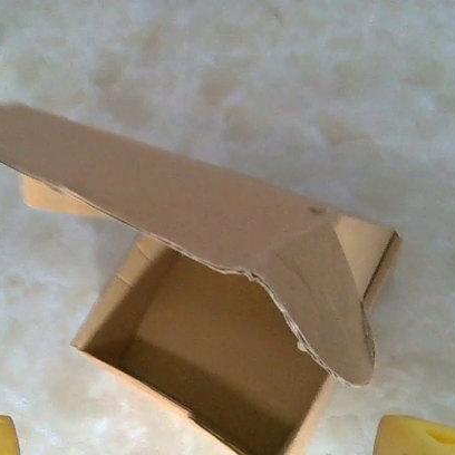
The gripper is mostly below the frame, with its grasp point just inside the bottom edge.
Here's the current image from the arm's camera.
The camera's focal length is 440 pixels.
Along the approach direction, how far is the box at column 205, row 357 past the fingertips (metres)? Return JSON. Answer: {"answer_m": 0.18}
